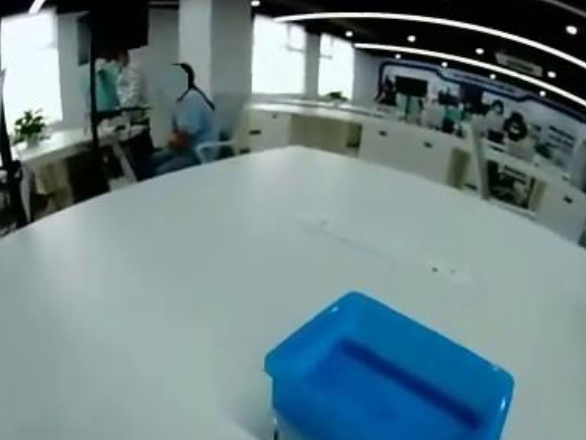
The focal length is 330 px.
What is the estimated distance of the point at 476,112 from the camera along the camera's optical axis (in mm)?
4394

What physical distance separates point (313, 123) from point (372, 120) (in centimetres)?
74.9

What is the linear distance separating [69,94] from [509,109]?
601.7cm

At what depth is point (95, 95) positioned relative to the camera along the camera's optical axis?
1.38 m

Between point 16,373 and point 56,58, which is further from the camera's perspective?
point 56,58

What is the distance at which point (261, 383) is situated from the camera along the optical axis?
9.75 inches

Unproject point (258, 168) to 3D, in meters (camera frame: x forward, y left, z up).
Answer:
(0.871, 0.089, 0.139)

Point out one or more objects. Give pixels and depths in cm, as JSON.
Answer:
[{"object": "white bench", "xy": [111, 321], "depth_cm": 30.2}, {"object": "blue container", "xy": [389, 389], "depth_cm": 24.6}]

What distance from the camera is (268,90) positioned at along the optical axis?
194.81 inches

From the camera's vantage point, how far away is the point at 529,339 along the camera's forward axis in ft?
1.03

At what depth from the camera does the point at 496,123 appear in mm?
4164

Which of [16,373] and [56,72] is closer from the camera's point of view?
[16,373]

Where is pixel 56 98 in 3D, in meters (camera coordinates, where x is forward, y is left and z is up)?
(3.188, 2.857, 1.739)

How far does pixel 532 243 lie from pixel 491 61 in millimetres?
5520

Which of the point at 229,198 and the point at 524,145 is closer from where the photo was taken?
the point at 229,198

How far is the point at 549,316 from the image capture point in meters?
0.36

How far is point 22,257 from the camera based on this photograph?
0.42m

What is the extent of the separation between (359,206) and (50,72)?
14.242 feet
